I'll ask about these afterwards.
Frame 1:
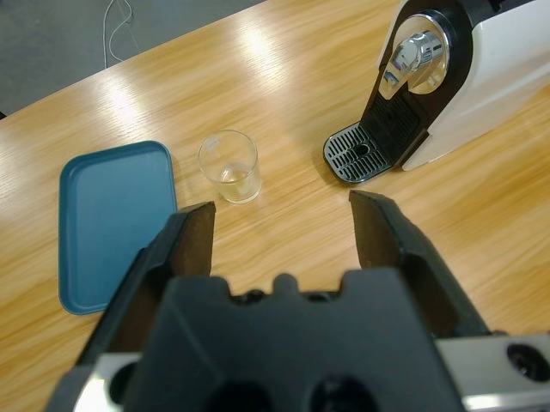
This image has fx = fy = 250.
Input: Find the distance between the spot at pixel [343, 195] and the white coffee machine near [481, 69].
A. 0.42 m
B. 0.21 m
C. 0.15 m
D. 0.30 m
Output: B
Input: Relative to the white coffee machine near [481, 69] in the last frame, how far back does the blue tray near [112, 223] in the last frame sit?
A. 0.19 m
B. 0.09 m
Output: A
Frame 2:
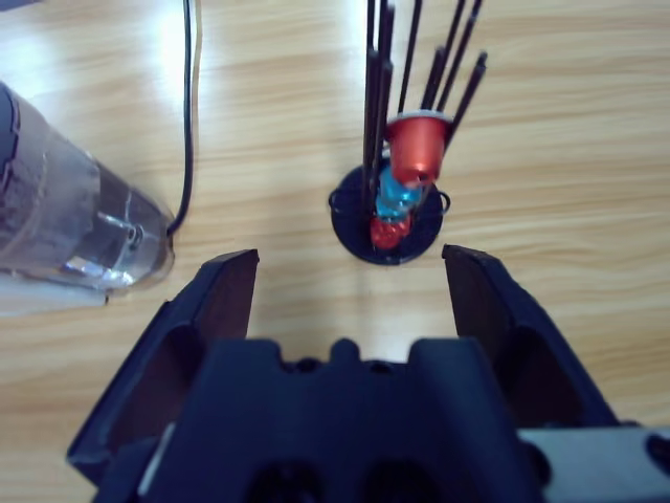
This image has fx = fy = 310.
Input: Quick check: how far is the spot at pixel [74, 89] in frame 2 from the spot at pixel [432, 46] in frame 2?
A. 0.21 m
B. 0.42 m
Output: B
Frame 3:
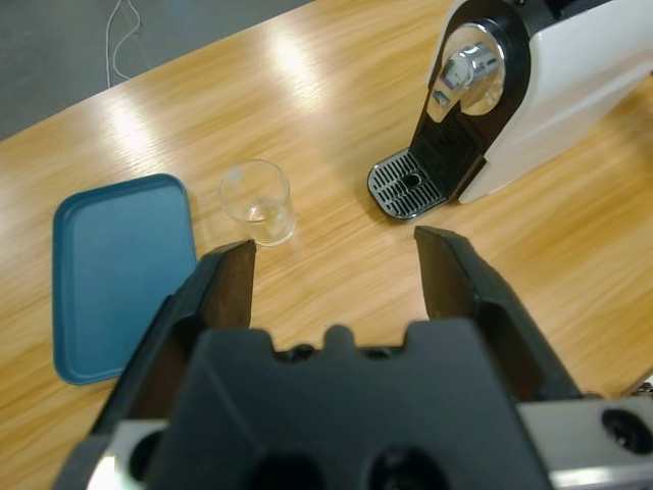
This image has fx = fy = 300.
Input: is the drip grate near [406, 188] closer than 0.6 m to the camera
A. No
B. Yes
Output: B
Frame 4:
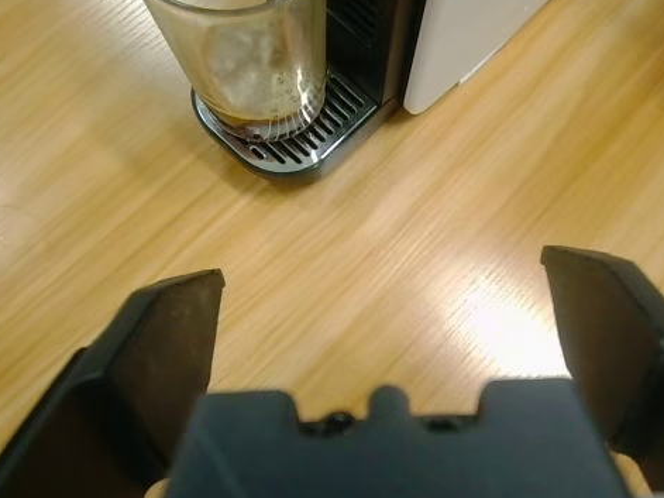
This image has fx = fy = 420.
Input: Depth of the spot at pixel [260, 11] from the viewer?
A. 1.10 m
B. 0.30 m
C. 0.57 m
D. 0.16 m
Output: D
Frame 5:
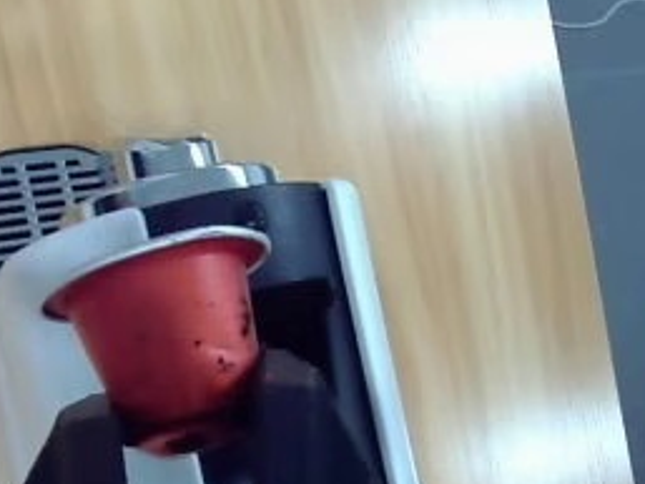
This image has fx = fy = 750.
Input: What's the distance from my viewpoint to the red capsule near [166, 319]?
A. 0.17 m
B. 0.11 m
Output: B
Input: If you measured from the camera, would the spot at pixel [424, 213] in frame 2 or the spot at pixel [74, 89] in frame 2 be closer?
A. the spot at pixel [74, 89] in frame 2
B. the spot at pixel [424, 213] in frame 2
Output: B
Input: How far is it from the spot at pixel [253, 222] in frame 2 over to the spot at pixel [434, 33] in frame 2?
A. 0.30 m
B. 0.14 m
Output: A
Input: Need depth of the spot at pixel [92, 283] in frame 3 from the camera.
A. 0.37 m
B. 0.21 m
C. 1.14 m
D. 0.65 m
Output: A
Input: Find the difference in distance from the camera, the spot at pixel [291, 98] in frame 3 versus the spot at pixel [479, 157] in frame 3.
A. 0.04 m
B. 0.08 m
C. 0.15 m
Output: C
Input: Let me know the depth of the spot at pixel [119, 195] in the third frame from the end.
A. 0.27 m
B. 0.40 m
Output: B
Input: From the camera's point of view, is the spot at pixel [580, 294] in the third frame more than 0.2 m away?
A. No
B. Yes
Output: B
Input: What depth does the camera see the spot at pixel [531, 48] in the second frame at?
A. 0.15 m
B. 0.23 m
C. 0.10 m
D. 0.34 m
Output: D
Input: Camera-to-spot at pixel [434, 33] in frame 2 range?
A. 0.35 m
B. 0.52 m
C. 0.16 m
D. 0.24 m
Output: A
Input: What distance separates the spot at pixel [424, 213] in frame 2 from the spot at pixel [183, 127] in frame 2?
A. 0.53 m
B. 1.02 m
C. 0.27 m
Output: C
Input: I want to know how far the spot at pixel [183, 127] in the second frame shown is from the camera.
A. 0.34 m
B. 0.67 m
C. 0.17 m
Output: A
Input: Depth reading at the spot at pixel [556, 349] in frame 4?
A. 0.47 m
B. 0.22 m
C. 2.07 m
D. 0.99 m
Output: B
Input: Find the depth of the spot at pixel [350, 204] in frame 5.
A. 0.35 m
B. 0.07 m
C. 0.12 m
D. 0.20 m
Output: D
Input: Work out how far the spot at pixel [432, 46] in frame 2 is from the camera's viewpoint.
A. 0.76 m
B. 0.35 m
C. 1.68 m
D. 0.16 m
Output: B
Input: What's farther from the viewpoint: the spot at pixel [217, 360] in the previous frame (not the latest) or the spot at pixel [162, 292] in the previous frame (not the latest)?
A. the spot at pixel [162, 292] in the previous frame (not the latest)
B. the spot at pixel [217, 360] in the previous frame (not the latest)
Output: B
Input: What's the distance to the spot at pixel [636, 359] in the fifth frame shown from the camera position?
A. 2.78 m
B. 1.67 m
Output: B
